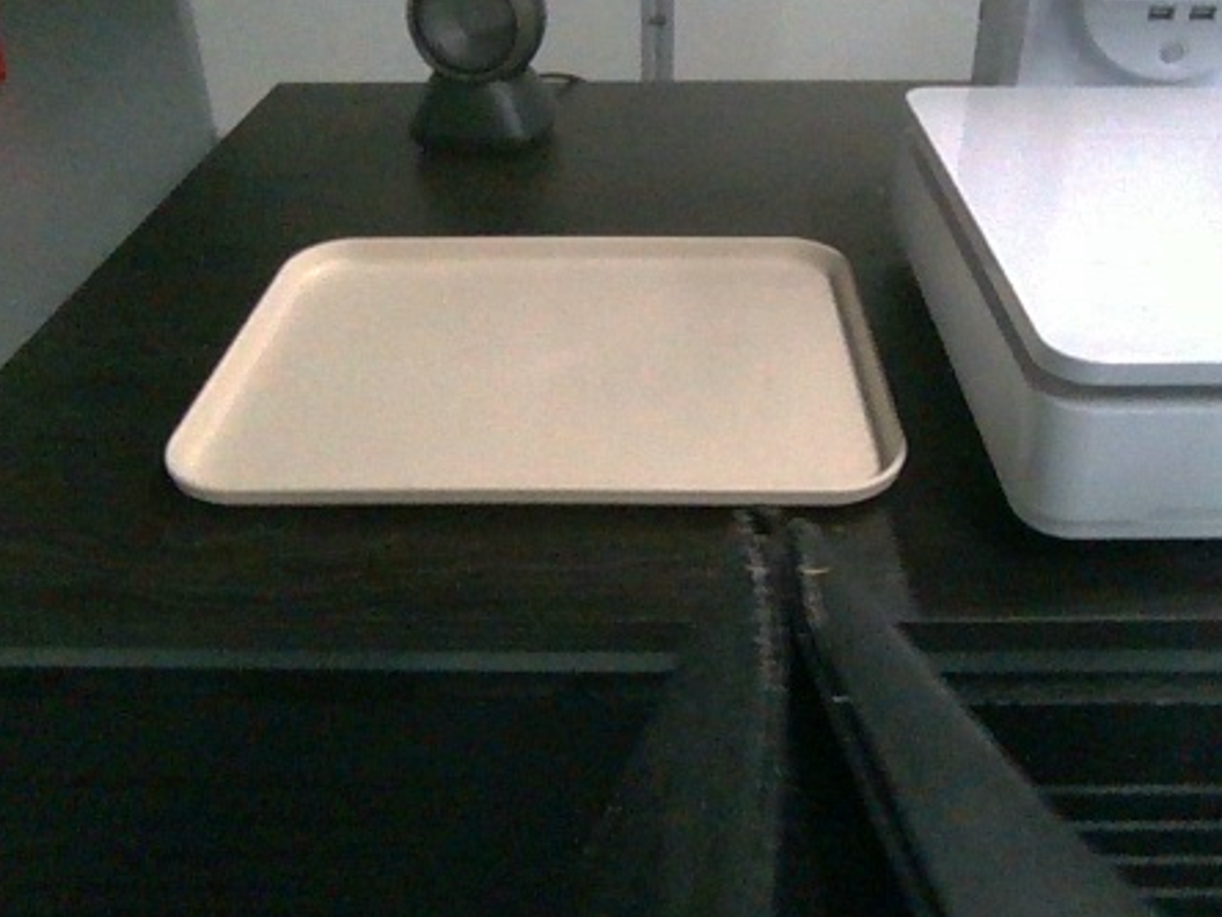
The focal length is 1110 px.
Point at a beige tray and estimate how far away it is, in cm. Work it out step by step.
Pixel: (403, 370)
Opposite edges: (216, 370), (879, 370)
Span in the image = 879 - 216 = 663 px
Actual span: about 29.9 cm
Distance from the camera = focal length * actual span / span in the image = 1110 * 29.9 / 663 = 50.1 cm
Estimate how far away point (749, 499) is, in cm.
43.0
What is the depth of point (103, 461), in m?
0.460
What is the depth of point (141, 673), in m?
0.391
